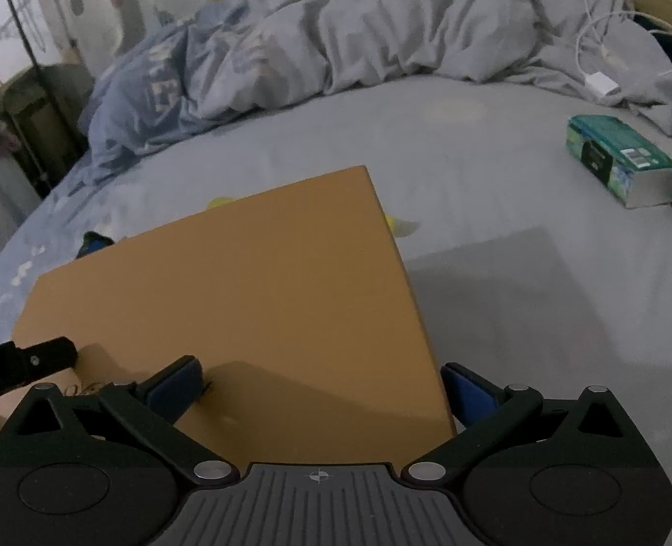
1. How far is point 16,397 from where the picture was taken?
about 136 mm
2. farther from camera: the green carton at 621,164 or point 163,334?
the green carton at 621,164
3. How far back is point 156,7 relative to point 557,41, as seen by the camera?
about 406 mm
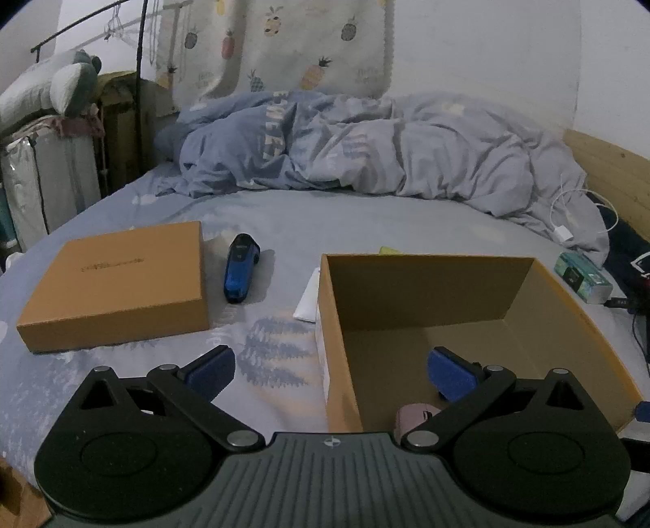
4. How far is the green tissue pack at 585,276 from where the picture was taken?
about 474 mm
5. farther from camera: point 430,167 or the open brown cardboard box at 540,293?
point 430,167
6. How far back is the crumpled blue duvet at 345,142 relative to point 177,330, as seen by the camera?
about 455 mm
